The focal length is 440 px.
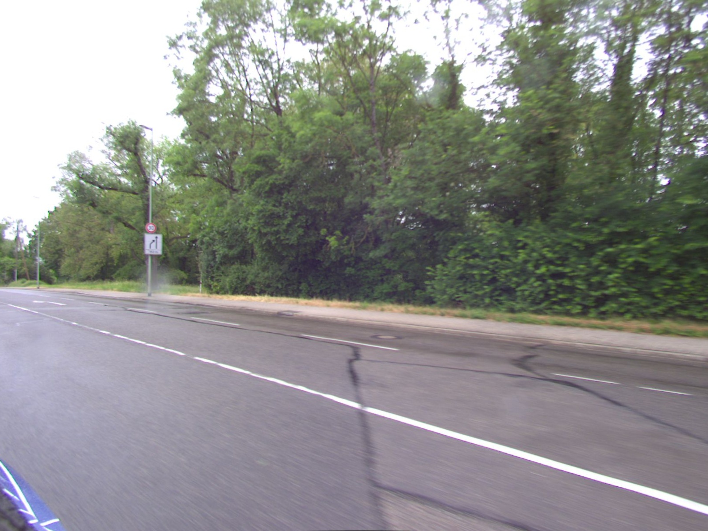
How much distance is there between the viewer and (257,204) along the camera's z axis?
2169cm

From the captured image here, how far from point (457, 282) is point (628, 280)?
233 inches

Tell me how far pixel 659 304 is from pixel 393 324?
7035 millimetres

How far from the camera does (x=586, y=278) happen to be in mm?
12440

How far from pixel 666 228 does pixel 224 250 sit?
74.3ft

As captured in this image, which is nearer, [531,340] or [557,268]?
[531,340]

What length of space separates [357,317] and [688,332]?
9.08 metres

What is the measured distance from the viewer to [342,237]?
2437 centimetres

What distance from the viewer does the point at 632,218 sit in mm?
11754

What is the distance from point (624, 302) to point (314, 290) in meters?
16.3

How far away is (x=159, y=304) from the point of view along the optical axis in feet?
80.5

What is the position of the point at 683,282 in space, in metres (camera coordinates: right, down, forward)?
(8.29, 0.43, 10.94)

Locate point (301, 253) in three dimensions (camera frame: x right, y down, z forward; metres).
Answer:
(-2.66, -0.59, 22.41)

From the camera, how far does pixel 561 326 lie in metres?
11.6

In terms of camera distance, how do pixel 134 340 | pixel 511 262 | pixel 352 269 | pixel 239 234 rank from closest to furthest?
1. pixel 134 340
2. pixel 511 262
3. pixel 352 269
4. pixel 239 234

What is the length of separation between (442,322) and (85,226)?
6092 cm

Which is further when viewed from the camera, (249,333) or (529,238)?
(529,238)

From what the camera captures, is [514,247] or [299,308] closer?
[514,247]

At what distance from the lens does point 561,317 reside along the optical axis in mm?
12301

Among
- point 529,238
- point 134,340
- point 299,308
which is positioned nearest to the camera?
point 134,340

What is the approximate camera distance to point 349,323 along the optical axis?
14.1 meters

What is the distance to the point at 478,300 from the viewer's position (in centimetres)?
1555

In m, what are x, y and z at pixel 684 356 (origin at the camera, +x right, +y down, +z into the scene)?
(6.03, 1.62, 7.94)
